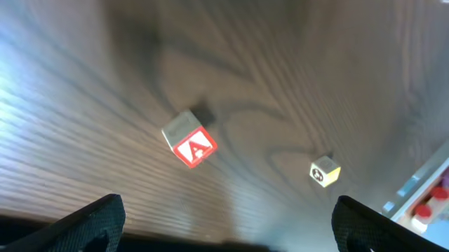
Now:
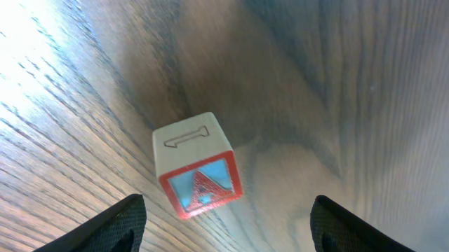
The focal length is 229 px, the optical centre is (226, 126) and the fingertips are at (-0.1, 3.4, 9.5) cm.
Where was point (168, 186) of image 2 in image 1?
[176, 151]
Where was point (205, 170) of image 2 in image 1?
[192, 139]
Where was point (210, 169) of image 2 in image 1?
[195, 138]
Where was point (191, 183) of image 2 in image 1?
[189, 147]
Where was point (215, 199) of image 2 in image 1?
[204, 153]
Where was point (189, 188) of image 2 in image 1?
[189, 151]
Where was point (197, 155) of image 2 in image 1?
[186, 133]
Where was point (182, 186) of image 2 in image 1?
[185, 151]
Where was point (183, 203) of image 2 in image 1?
[189, 159]
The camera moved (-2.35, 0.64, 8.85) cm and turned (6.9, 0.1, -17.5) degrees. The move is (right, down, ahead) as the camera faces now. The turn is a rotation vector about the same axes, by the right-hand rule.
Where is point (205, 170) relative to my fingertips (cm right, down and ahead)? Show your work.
In image 1: (192, 139)
Lens distortion: small
Without the rotation = (192, 139) rotated by (-6.9, -0.1, 17.5) degrees = (185, 155)
Shift in x = 185 − 205 = -20 px
Pixels from centre = 185 − 226 = -41 px
Depth = (focal length × move right − pixels from centre × move ahead) / shift = (229 × (-2.35) − (-41) × 8.85) / (-20) = (-538.15 − (-362.85)) / (-20) = -175.3 / (-20) = 8.8 cm
Right of the camera = (x − centre x) × depth / focal length = (205 − 226) × 8.8 / 229 = -0.8 cm
Down from the camera = (y − centre y) × depth / focal length = (170 − 126) × 8.8 / 229 = 1.7 cm
From the fingertips = (right, down, depth) − fingertips = (-0.8, 1.7, 8.8) − (-0.1, 3.4, 9.5) = (-0.7, -1.7, -0.7) cm
Is that point where the fingertips would close? no
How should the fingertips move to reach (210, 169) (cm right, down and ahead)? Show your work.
In image 1: (195, 138)
Lens distortion: small
Without the rotation = (195, 138) rotated by (-6.9, -0.1, 17.5) degrees = (188, 155)
Shift in x = 188 − 210 = -22 px
Pixels from centre = 188 − 226 = -38 px
Depth = (focal length × move right − pixels from centre × move ahead) / shift = (229 × (-2.35) − (-38) × 8.85) / (-22) = (-538.15 − (-336.3)) / (-22) = -201.85 / (-22) = 9.2 cm
Right of the camera = (x − centre x) × depth / focal length = (210 − 226) × 9.2 / 229 = -0.6 cm
Down from the camera = (y − centre y) × depth / focal length = (169 − 126) × 9.2 / 229 = 1.7 cm
From the fingertips = (right, down, depth) − fingertips = (-0.6, 1.7, 9.2) − (-0.1, 3.4, 9.5) = (-0.5, -1.7, -0.3) cm
Is that point where the fingertips would close? maybe
